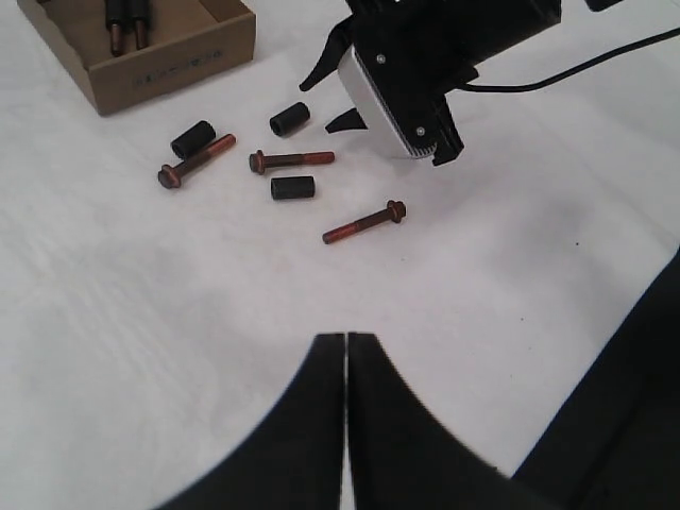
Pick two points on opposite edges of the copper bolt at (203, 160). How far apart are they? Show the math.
Physical span: about 6.6 cm
Opposite edges: (159, 182), (229, 148)
Span in pixels = sqrt((229 - 159)^2 + (182 - 148)^2) = 78 px
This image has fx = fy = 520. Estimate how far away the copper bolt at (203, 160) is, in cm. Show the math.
Distance from the camera = focal length * physical span / span in pixels = 520 * 6.6 / 78 = 44.0 cm
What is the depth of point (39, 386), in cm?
32.7
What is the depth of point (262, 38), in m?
0.514
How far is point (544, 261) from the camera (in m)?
0.443
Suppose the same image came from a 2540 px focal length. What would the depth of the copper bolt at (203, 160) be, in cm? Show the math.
Distance from the camera = focal length * physical span / span in pixels = 2540 * 6.6 / 78 = 214.9 cm
